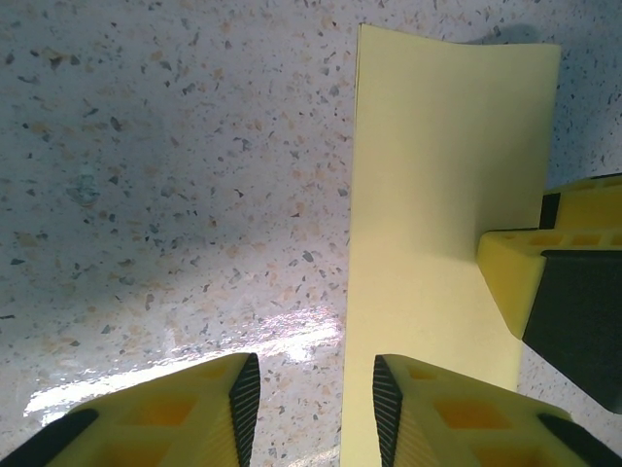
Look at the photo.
1. distance pixel column 213, row 165 and pixel column 190, row 38
Measure in cm.
3.6
2. Looking at this photo, what's the depth of pixel column 190, row 38, in cm?
10.6
3. Of pixel column 213, row 165 and pixel column 44, row 47, which one is farther from the camera?
pixel column 213, row 165
4. Pixel column 428, row 127 is how far from pixel column 44, row 47, in cm?
12.7
5. please estimate depth for pixel column 428, row 127
Measure in cm.
15.1
6. How far is pixel column 155, row 186 to pixel column 129, row 20, in cm?
4.4
7. How far back from the lens is pixel column 155, row 186, in cm?
10.9
